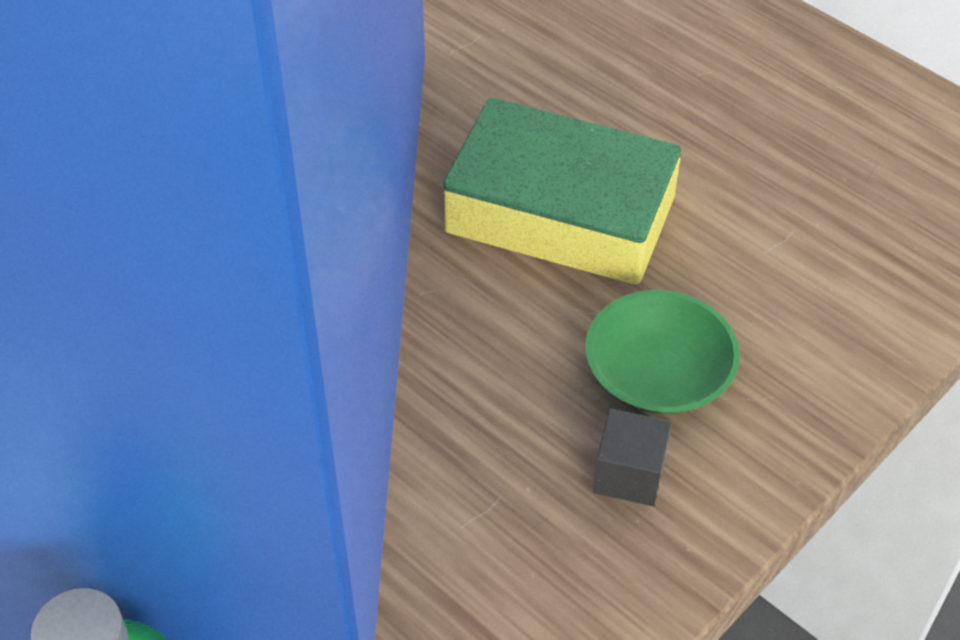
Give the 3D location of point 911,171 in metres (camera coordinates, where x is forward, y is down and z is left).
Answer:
(0.857, -0.086, -0.249)

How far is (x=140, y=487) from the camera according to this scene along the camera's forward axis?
0.501m

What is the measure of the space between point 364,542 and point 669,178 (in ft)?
0.964

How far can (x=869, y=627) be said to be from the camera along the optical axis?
4.378ft

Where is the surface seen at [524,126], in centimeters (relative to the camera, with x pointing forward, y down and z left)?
(82.3, -10.7, -2.5)

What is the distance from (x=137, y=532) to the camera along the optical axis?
52.4 cm

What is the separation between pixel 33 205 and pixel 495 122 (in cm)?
45.7

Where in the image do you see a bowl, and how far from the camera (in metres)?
(662, 351), 0.770 metres

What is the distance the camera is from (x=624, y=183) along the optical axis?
31.32 inches

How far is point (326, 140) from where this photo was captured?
1.481 feet

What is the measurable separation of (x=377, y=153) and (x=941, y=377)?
13.04 inches

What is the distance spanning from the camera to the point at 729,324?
0.760 m

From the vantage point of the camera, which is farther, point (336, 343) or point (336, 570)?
point (336, 570)

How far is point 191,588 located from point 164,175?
222 mm

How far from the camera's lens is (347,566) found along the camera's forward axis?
0.550 metres

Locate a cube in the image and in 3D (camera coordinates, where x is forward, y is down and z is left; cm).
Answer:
(631,457), at (69.7, 6.5, -7.1)

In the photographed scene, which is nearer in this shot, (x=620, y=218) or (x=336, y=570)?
(x=336, y=570)

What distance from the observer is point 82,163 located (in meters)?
0.380

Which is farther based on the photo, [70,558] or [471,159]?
[471,159]
